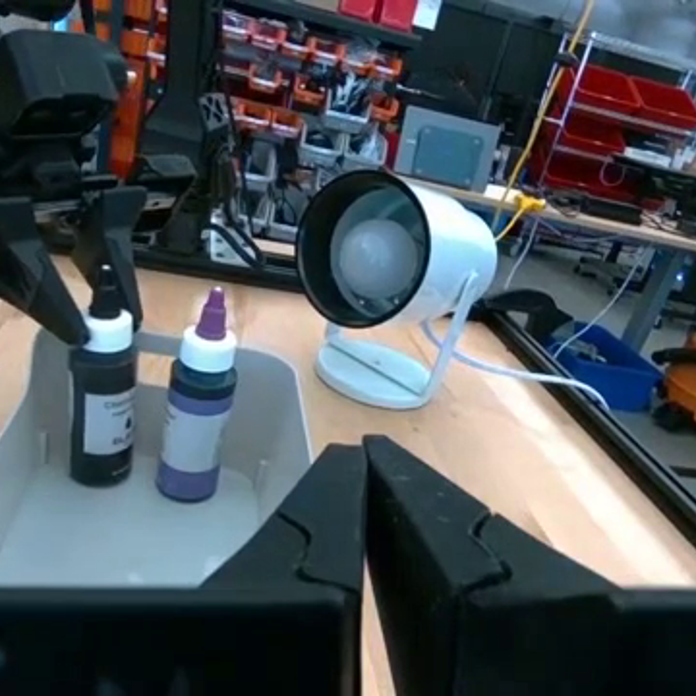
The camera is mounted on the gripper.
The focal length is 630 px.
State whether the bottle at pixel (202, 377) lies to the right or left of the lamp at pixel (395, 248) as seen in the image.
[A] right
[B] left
[B]
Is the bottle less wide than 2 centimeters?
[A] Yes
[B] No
[B]
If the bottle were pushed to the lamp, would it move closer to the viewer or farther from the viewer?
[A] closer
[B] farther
[B]
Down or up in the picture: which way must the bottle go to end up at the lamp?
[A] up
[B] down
[A]
